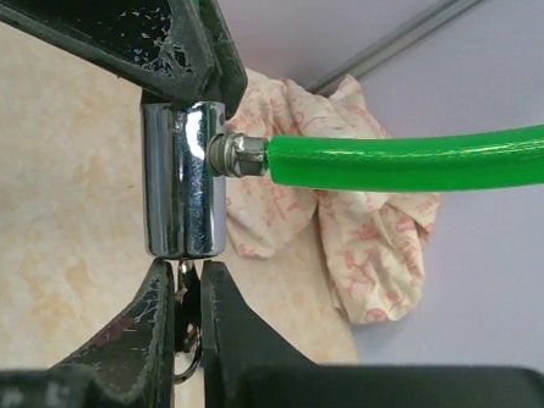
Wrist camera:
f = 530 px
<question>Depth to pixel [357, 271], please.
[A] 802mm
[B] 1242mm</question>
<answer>[A]</answer>
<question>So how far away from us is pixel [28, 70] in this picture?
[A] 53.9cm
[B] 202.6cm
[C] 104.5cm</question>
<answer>[A]</answer>
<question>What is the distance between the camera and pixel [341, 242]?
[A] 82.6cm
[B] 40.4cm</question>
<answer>[A]</answer>
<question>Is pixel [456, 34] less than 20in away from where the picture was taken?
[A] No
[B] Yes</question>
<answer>[A]</answer>
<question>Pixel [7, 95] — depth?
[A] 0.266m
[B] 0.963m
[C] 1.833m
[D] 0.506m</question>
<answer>[D]</answer>
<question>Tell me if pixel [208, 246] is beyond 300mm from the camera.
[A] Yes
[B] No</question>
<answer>[B]</answer>
